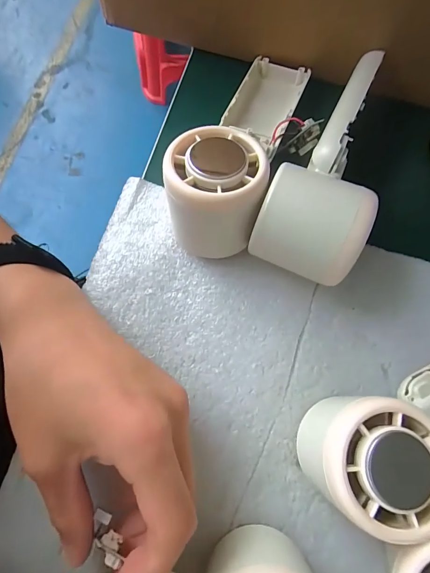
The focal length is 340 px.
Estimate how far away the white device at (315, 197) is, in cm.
21.2
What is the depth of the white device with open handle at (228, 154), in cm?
22.7
